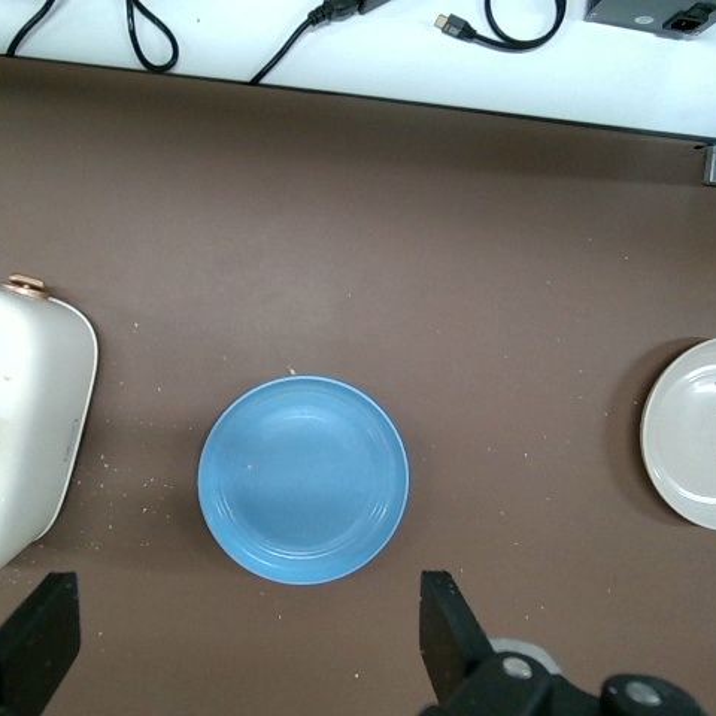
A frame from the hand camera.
**Is the toaster closer to the camera than the blue plate at (305, 470)? Answer closer if so, farther if not.**
closer

**If the goal is to move the gripper toward the toaster, is the correct sideways direction left or right?**
left

**From the camera's view, is my hand to the left of the blue plate at (305, 470)? True or false?**
true

**in the photo, does the toaster have to go down or up to get to the blue plate at (305, 470)?**
down

